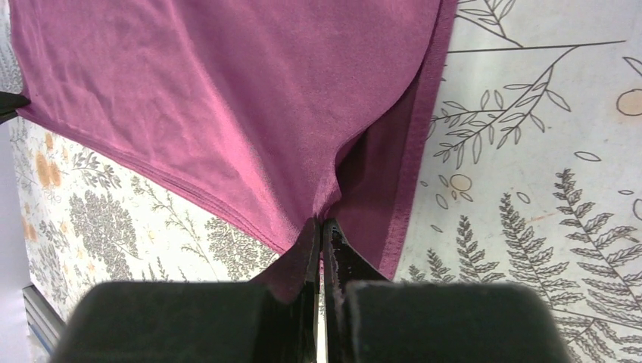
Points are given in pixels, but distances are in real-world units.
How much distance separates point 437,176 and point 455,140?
0.016 metres

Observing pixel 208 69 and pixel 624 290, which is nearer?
pixel 624 290

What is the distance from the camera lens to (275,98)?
6.99 inches

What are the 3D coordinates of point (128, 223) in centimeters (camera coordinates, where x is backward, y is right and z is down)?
(-29.8, -17.9, 3.5)

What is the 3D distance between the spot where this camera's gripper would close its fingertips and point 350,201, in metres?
0.019

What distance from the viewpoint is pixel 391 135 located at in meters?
0.144

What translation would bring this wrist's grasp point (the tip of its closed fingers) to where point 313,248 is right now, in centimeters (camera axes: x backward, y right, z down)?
(4.6, -0.2, 0.2)

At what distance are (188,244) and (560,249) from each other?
23.0 cm

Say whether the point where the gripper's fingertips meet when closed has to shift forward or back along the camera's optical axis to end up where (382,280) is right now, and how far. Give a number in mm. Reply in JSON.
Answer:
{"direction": "back", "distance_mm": 71}

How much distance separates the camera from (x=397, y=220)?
0.148 m

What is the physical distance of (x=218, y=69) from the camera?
0.641 feet

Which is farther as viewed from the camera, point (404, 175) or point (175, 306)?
point (404, 175)

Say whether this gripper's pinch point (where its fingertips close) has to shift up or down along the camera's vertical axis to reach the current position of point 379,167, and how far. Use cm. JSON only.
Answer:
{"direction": "up", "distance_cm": 2.6}

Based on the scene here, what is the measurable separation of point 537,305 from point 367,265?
0.059 metres

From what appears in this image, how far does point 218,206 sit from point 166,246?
0.083 m

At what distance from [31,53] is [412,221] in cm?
44.7

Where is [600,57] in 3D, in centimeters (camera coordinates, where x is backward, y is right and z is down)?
(-9.9, 8.5, -3.9)

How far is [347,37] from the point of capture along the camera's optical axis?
0.148 meters

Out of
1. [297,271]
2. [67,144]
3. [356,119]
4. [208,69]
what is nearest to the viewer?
[297,271]

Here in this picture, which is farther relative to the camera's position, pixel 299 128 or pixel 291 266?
pixel 299 128

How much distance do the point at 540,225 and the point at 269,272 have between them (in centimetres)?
9.7

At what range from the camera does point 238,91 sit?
191 mm

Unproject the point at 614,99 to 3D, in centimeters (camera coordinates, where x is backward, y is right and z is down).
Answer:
(-9.9, 8.9, -2.6)

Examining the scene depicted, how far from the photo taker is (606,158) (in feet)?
0.337

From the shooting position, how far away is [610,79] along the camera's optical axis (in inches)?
3.89

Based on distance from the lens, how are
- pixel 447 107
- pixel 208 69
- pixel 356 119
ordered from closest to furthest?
pixel 447 107 < pixel 356 119 < pixel 208 69

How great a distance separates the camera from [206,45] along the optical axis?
197 mm
